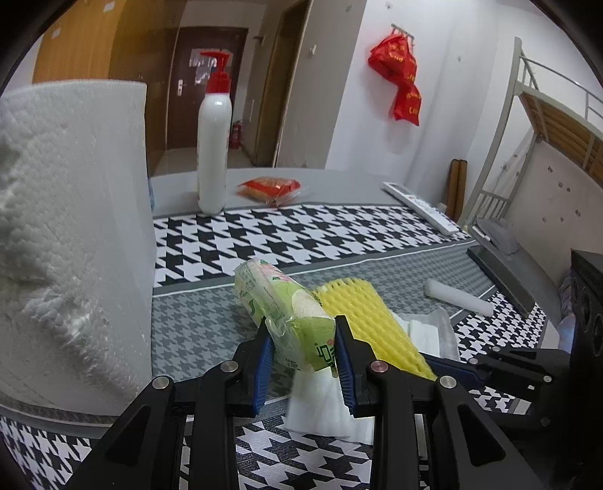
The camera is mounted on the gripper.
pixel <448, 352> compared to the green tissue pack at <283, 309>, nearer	the green tissue pack at <283, 309>
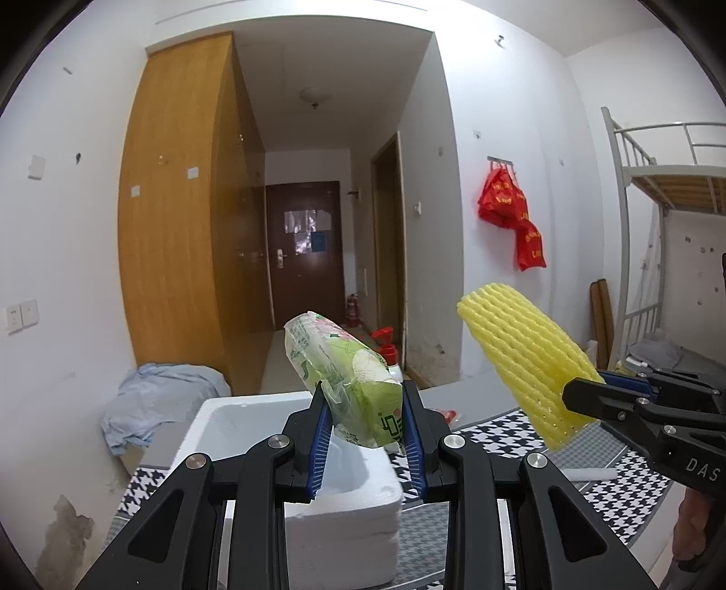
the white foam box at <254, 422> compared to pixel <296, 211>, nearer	the white foam box at <254, 422>
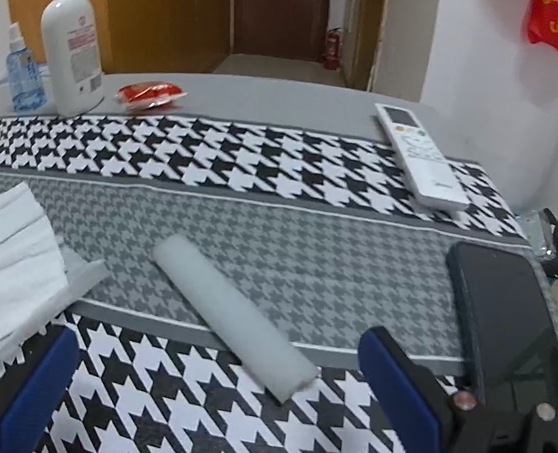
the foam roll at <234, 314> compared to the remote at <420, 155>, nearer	the foam roll
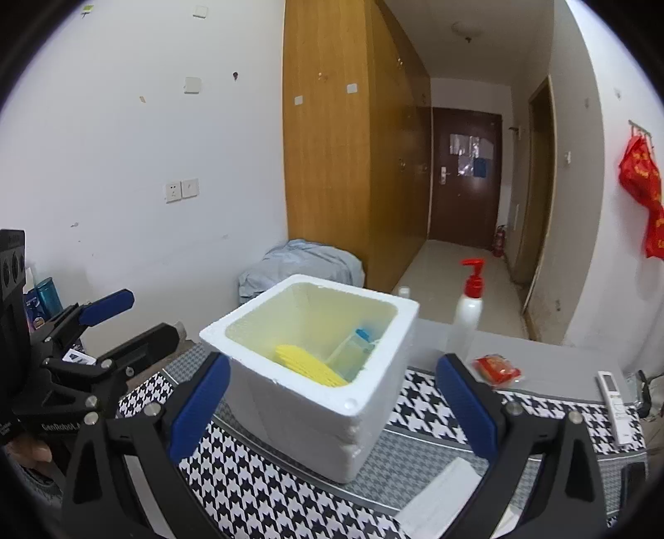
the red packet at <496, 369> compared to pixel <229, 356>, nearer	pixel <229, 356>
